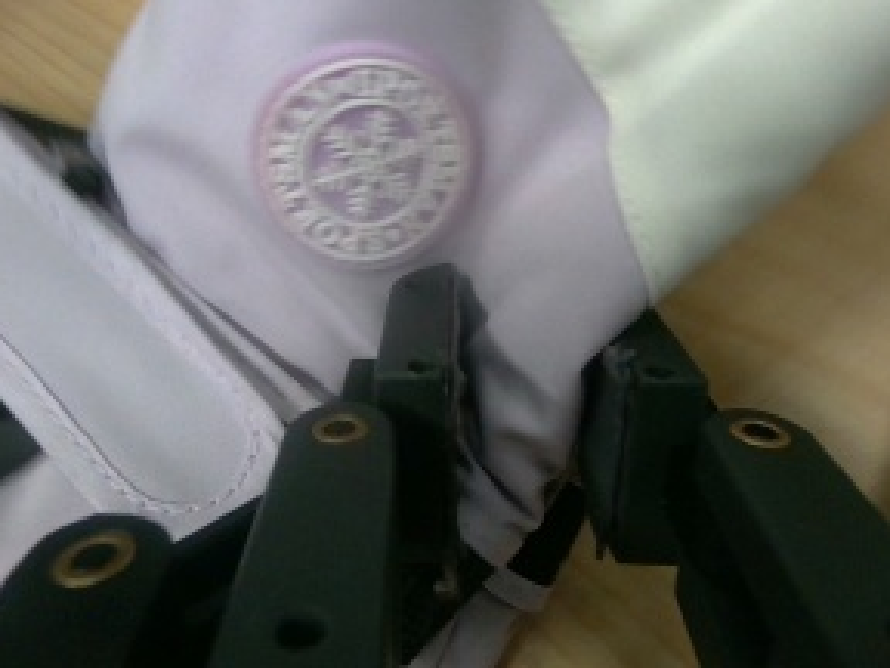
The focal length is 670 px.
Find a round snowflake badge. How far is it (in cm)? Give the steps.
Location: (363, 159)
Edge pixels: (273, 212), (455, 108)
Size in the image = sqrt((455 - 273)^2 + (212 - 108)^2) = 210 px
Physical size ≈ 2.7 cm
Distance from the camera = focal length * physical size / size in the image = 670 * 2.7 / 210 = 8.6 cm
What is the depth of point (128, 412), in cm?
8.2
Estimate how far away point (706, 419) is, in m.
0.072
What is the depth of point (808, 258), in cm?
12.2
